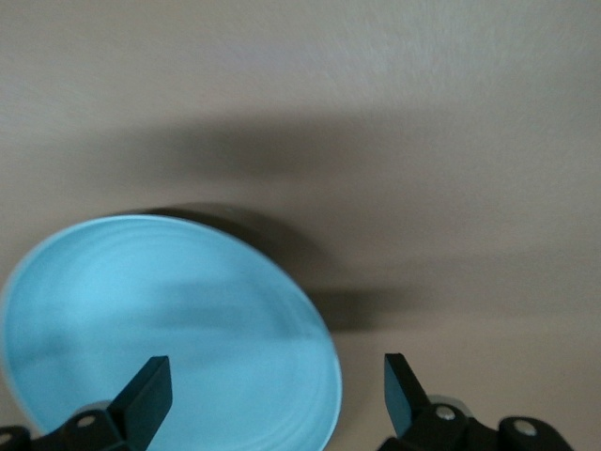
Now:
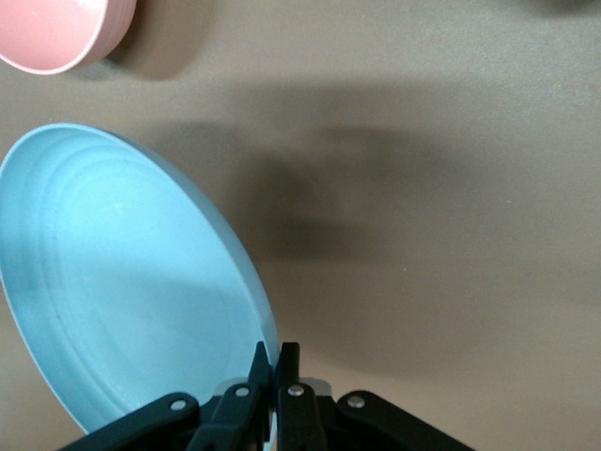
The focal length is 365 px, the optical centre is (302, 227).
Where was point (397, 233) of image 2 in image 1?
[204, 158]
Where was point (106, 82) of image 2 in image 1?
out of view
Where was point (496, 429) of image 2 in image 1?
hidden
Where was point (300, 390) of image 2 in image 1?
on the gripper
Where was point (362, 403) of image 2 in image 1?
on the gripper
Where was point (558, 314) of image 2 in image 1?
[431, 219]
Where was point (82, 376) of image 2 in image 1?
out of view
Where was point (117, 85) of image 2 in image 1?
out of view
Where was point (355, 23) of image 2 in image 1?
out of view
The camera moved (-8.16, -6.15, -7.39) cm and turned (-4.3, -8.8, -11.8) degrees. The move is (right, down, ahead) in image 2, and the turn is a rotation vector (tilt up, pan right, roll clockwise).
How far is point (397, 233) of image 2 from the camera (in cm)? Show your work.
Same point in image 1: (204, 158)
Lens distortion: small
Corrected for the turn = (204, 158) rotated by (4.3, 8.8, 11.8) degrees = (279, 119)
Parallax in x = 279 - 397 = -118 px
Pixels from centre = 279 - 302 = -23 px
Depth = (focal length * move right - pixels from centre * move ahead) / parallax = (365 * (-8.16) - (-23) * (-7.39)) / (-118) = (-2978.4 - 169.97) / (-118) = -3148.37 / (-118) = 26.7 cm
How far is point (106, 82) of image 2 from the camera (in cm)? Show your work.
Same point in image 1: out of view, so can't triangulate
Estimated depth ~ 29.4 cm
